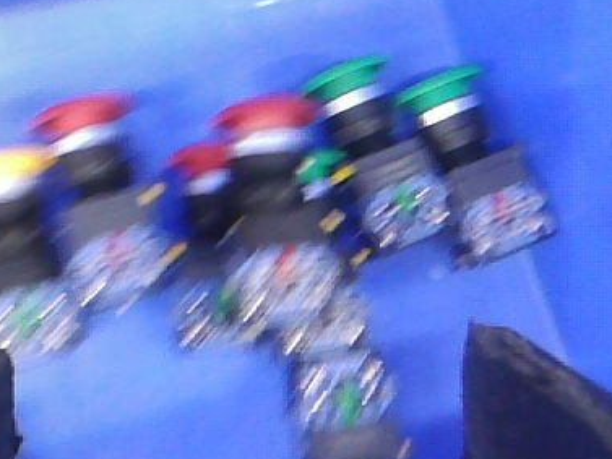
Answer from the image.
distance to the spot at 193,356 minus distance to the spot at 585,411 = 22.1 cm.
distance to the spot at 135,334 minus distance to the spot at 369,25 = -5.0 cm.
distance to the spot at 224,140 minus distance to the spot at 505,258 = -6.0 cm.
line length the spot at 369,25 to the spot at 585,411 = 28.8 cm.
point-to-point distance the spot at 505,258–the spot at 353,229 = 7.3 cm.
